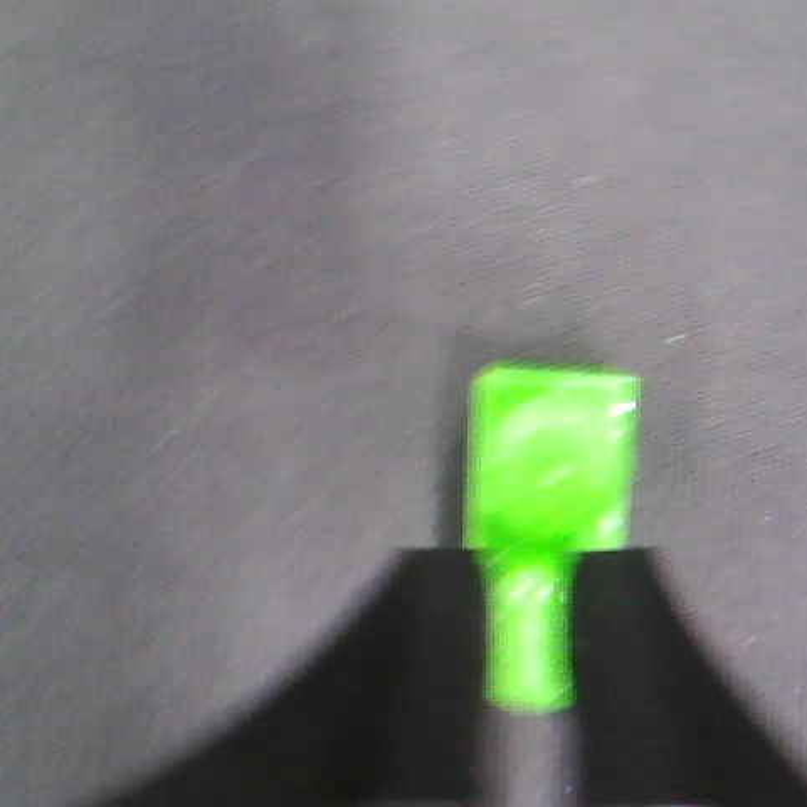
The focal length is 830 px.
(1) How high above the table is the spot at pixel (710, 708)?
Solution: 12.3 cm
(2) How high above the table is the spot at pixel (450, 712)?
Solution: 12.3 cm
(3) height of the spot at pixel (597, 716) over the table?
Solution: 12.4 cm
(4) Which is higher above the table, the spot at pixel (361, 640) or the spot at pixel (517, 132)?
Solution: the spot at pixel (361, 640)
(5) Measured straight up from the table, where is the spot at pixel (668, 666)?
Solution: 11.6 cm
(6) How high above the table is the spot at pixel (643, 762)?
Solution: 13.2 cm
